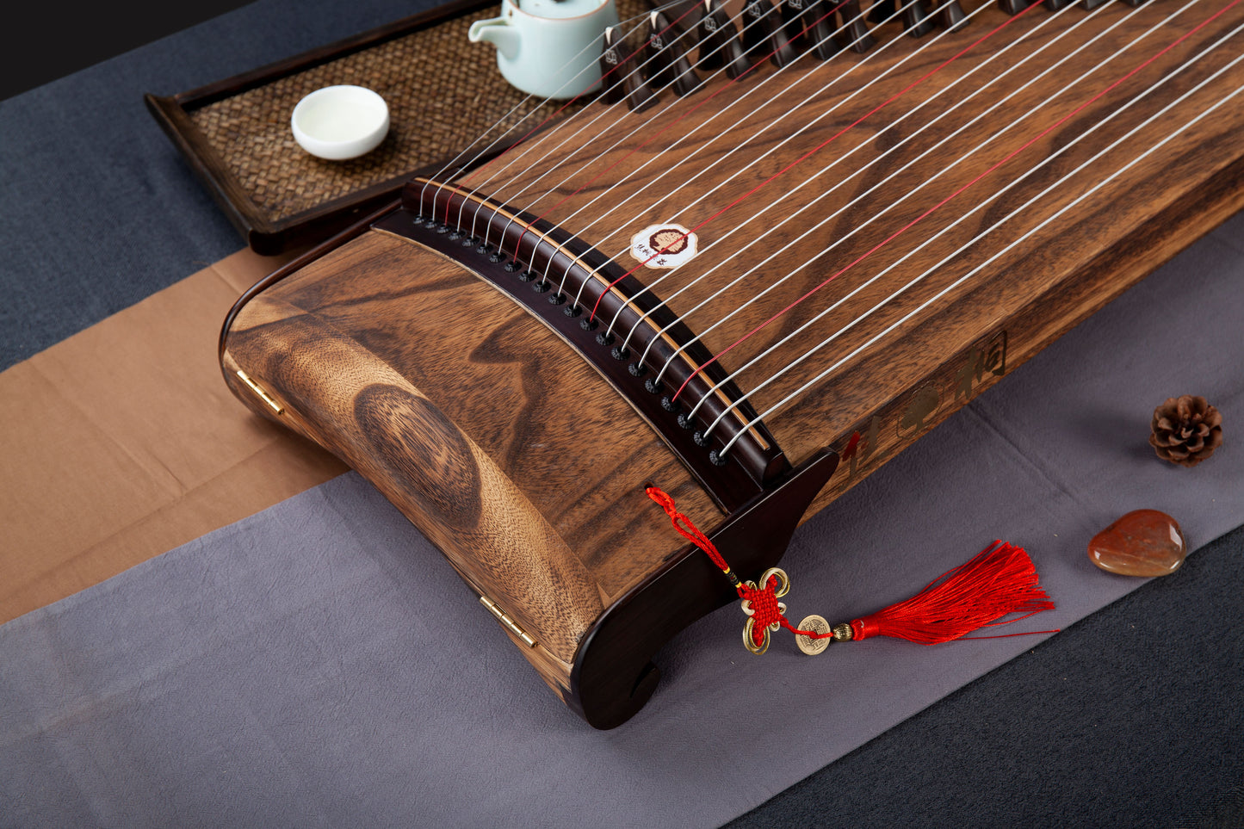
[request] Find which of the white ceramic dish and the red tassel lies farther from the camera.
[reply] white ceramic dish
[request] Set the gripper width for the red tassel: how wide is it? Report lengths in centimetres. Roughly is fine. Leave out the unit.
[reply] 4
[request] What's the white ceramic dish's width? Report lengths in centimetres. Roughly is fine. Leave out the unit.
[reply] 7
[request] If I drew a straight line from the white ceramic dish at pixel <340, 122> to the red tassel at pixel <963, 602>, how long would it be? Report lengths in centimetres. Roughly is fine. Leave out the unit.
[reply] 53
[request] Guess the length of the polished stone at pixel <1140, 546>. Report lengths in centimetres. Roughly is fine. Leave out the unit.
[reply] 6
